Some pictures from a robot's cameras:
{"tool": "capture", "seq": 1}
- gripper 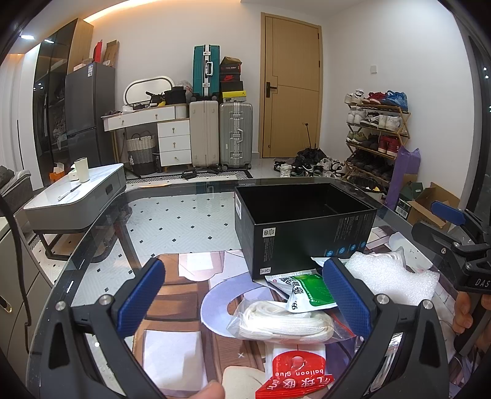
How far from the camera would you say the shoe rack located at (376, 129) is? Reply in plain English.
I'd estimate 4.0 ft.

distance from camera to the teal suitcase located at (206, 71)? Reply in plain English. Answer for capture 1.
5.0 ft from the camera.

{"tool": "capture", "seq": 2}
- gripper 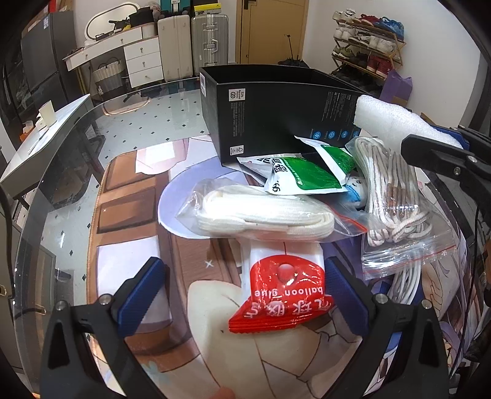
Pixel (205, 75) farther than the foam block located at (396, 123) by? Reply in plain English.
My estimate is 0.2 ft.

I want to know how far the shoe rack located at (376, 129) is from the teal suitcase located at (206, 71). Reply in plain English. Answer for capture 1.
Close to 5.5 ft.

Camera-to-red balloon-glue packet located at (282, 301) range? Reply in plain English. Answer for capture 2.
I'd say 0.3 ft.

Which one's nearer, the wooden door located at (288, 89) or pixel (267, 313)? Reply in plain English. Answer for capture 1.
That's pixel (267, 313).

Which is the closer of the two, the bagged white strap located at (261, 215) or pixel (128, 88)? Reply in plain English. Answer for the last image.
The bagged white strap located at (261, 215), I think.

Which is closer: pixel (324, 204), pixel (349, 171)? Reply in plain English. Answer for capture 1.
Looks like pixel (324, 204).

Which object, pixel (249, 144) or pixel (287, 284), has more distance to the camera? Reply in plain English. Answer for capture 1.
The farther one is pixel (249, 144).

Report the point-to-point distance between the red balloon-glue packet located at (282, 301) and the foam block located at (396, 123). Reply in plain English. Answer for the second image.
Roughly 0.4 ft in a straight line.

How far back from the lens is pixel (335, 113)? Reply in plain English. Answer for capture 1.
6.8 ft.

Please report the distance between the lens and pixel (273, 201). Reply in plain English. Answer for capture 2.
It's 0.3 ft away.

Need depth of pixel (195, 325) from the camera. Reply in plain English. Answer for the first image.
Roughly 0.5 ft from the viewpoint.

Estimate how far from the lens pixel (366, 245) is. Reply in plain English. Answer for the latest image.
0.3 ft, roughly.

